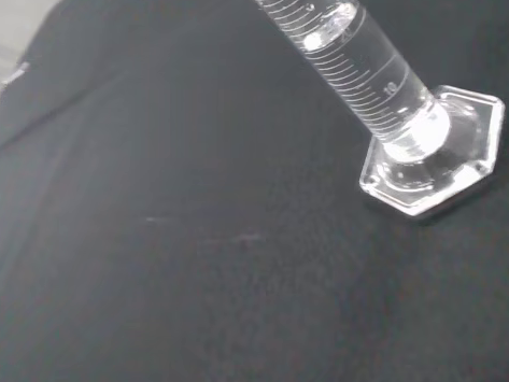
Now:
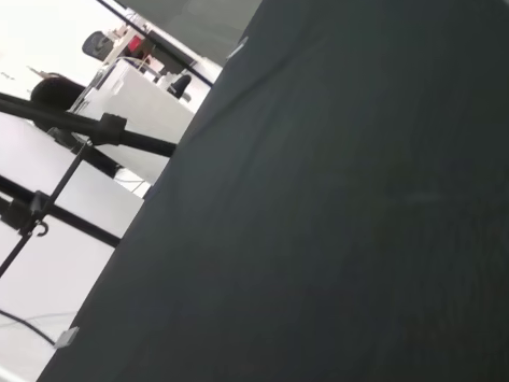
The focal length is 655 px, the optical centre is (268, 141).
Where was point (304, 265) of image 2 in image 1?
[128, 306]
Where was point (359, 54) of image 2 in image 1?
[166, 96]
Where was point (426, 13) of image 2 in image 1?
[230, 64]
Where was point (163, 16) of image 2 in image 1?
out of view
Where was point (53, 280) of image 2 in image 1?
out of view
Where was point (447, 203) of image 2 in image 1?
[268, 244]
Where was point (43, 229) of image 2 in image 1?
out of view
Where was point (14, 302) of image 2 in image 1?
out of view
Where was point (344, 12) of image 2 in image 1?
[143, 51]
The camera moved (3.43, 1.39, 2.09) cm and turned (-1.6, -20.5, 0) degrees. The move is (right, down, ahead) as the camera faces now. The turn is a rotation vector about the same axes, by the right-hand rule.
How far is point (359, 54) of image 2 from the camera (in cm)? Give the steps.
Same point in image 1: (166, 96)
Lens distortion: small
Corrected for the turn = (166, 96) rotated by (1.6, 20.5, 0) degrees = (403, 77)
Disparity in x = 403 - 359 = 44 px
Pixels from centre = 403 - 268 = 135 px
Depth = (focal length * move right - pixels from centre * move ahead) / disparity = (655 * 3.43 - 135 * 2.09) / 44 = (2246.65 - 282.15) / 44 = 1964.5 / 44 = 44.6 cm
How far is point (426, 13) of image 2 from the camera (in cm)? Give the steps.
Same point in image 1: (230, 64)
Lens distortion: small
Corrected for the turn = (230, 64) rotated by (1.6, 20.5, 0) degrees = (471, 41)
Disparity in x = 471 - 426 = 45 px
Pixels from centre = 471 - 268 = 203 px
Depth = (focal length * move right - pixels from centre * move ahead) / disparity = (655 * 3.43 - 203 * 2.09) / 45 = (2246.65 - 424.27) / 45 = 1822.38 / 45 = 40.5 cm
